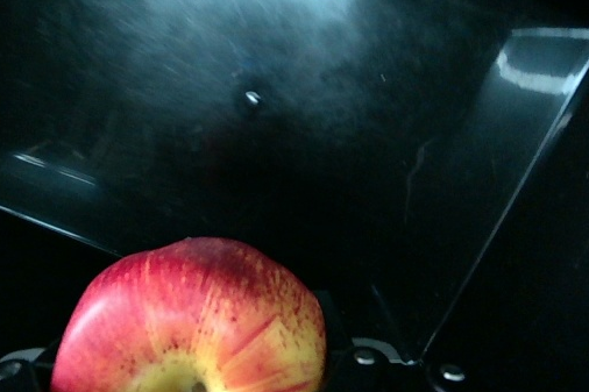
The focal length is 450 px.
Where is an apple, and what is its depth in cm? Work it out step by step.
Position in the image: (189, 329)
Edge pixels: (66, 326), (324, 326)
Apparent size = 324 - 66 = 258 px
Physical size ≈ 6.7 cm
Distance = focal length * physical size / apparent size = 450 * 6.7 / 258 = 11.7 cm
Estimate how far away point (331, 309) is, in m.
0.141
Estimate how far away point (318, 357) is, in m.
0.113
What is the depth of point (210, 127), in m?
0.237
